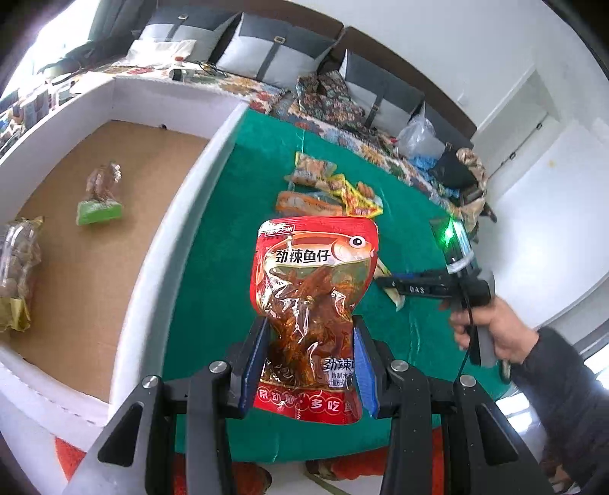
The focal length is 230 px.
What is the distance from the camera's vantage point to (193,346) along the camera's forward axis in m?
0.192

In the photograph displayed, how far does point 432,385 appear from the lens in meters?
0.067

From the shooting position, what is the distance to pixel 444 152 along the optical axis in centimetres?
127.2

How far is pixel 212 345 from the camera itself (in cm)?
20.2

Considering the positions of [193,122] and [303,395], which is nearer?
[303,395]

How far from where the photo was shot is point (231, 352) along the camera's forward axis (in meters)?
0.083

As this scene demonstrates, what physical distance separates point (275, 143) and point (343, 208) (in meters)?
0.228

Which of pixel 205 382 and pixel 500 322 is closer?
pixel 205 382

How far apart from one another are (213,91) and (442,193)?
1.295 m

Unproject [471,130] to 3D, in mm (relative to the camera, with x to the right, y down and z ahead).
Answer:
(1322, -1065, 1325)

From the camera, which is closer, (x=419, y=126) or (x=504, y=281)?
(x=419, y=126)

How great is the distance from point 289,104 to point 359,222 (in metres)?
1.029

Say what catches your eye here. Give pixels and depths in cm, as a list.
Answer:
- white box (160,244): 13.5 cm
- red fish snack pouch (316,289): 11.9 cm
- green bench (213,289): 23.4 cm

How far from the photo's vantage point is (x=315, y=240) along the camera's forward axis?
13.1 cm

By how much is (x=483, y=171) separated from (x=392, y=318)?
163.9cm

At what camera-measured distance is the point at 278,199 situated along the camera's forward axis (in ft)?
1.126

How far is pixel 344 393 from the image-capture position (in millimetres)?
100

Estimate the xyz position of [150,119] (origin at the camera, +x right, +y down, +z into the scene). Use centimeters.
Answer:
(-30.7, -27.8, 31.6)
